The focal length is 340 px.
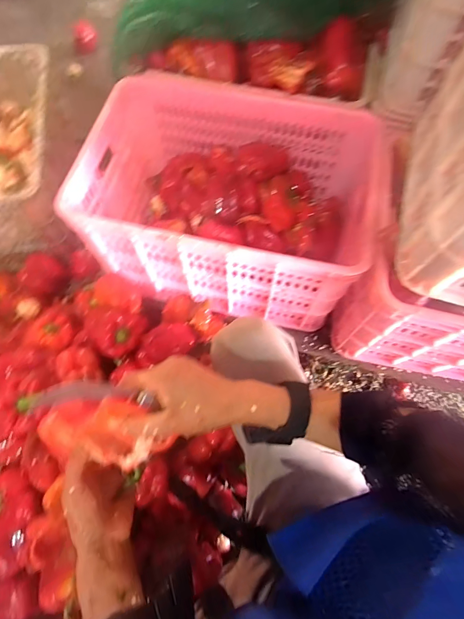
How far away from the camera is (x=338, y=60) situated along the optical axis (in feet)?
2.07

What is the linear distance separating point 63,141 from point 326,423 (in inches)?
39.10

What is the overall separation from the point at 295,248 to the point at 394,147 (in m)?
0.26

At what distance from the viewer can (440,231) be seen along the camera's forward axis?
39.4cm

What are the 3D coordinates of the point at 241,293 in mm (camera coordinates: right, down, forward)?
(18, -33, 693)

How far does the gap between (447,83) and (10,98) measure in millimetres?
1132

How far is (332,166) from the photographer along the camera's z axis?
75.5 centimetres

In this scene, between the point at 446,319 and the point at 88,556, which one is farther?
the point at 446,319

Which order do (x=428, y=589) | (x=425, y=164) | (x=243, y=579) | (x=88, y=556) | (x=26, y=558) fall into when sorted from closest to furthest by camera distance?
1. (x=428, y=589)
2. (x=88, y=556)
3. (x=243, y=579)
4. (x=425, y=164)
5. (x=26, y=558)

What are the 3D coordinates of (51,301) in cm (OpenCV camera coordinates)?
(-46.5, -2.1, 88.2)

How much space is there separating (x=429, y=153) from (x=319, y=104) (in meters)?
0.26

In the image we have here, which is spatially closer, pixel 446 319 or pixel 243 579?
pixel 243 579

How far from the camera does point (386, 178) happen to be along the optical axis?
582 mm

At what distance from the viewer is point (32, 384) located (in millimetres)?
615

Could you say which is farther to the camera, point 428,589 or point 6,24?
point 6,24

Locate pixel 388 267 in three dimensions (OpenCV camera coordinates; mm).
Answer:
(232, -63, 511)

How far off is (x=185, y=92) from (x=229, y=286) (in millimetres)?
396

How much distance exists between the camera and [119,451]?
0.36 meters

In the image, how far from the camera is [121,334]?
0.67 metres

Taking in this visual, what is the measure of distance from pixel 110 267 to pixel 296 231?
15.82 inches

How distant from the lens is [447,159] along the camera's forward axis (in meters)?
0.41

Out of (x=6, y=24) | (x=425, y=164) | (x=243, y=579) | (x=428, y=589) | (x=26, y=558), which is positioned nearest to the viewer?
(x=428, y=589)

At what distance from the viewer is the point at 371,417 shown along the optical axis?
14.36 inches
